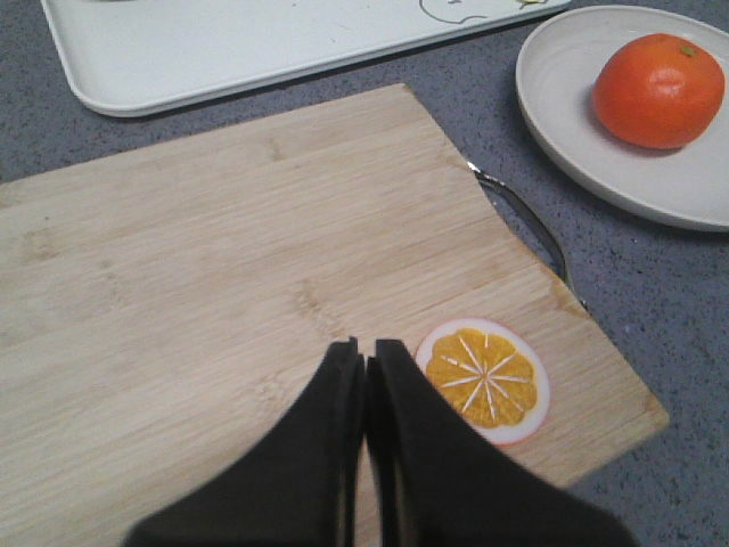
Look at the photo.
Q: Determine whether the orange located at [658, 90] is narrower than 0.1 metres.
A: yep
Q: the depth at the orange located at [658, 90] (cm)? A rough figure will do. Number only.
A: 32
